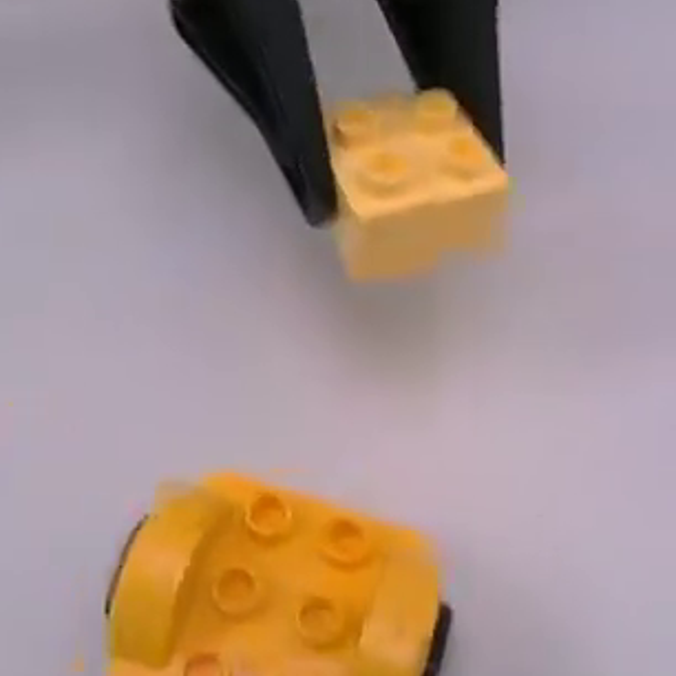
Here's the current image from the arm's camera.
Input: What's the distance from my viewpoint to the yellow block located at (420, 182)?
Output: 17.0 cm, roughly.
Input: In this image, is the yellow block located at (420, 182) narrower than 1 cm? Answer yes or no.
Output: No.
